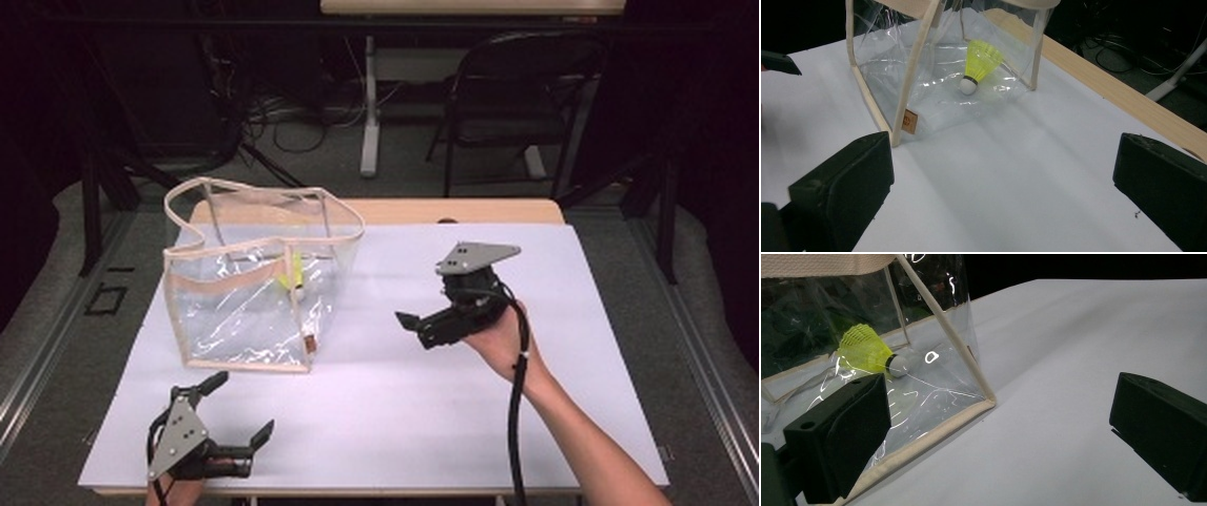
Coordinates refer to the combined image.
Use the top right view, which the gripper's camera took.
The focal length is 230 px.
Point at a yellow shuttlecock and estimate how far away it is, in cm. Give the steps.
Position in the image: (981, 63)
Edges: (960, 79), (991, 46)
Apparent span = √((991 − 960)² + (79 − 46)²) = 45 px
True span ≈ 7.2 cm
Distance = focal length × true span ÷ apparent span = 230 × 7.2 ÷ 45 = 36.8 cm
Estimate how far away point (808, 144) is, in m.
0.301
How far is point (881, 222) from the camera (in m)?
0.244
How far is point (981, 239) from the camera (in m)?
0.238
